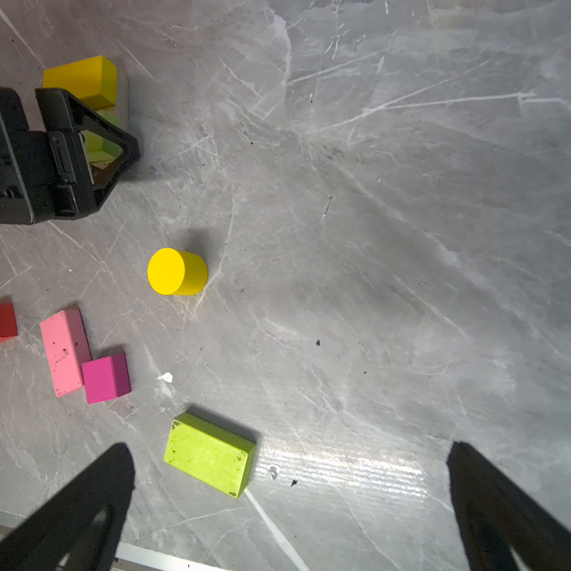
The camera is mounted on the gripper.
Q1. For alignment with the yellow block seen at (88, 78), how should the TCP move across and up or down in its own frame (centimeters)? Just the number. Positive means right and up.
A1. (-15.2, 10.5)

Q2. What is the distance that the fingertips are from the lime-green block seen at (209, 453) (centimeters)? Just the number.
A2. 14.7

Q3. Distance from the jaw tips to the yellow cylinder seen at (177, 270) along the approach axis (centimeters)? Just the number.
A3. 13.3

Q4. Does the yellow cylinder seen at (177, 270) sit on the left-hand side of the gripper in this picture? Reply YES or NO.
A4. YES.

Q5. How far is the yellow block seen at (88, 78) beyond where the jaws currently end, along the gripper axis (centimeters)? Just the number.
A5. 22.6

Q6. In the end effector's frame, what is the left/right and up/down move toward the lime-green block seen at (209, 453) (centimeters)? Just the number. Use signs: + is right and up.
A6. (-5.2, -11.0)

